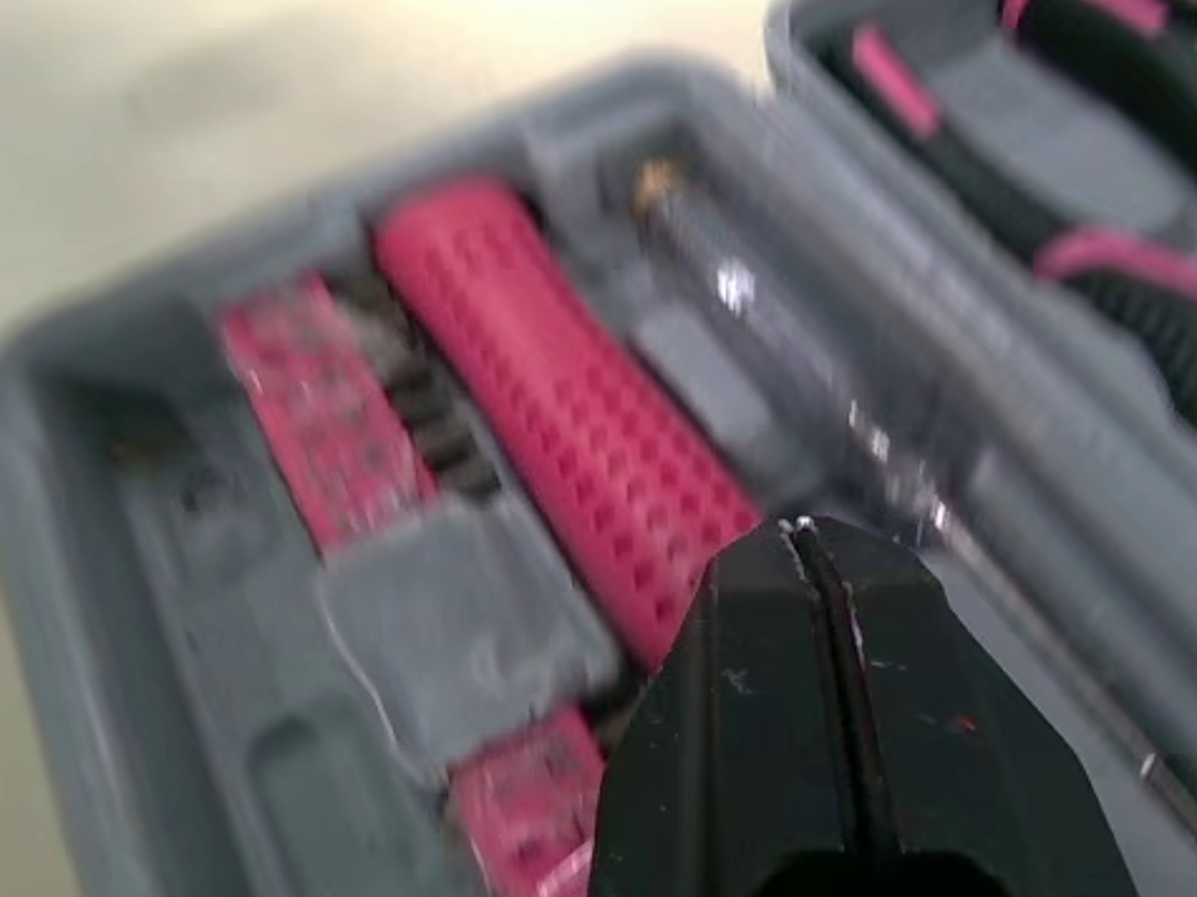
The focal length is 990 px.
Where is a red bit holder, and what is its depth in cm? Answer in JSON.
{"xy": [641, 502], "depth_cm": 12.3}
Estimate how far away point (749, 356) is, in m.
0.141
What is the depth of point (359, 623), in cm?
11.7
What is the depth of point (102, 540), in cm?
13.2
